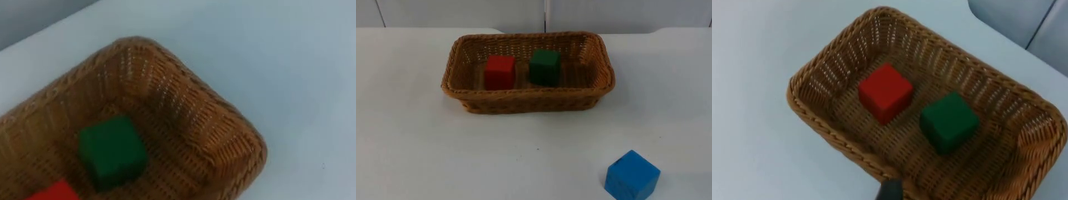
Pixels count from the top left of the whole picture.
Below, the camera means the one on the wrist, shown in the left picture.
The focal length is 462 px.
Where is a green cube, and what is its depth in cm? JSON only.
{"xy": [112, 151], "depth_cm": 41.5}
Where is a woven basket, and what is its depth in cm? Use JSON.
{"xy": [224, 131], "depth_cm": 46.2}
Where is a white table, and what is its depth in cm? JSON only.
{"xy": [284, 24], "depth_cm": 61.8}
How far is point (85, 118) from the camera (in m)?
0.482
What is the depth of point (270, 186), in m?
0.492
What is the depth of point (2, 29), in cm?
55.2
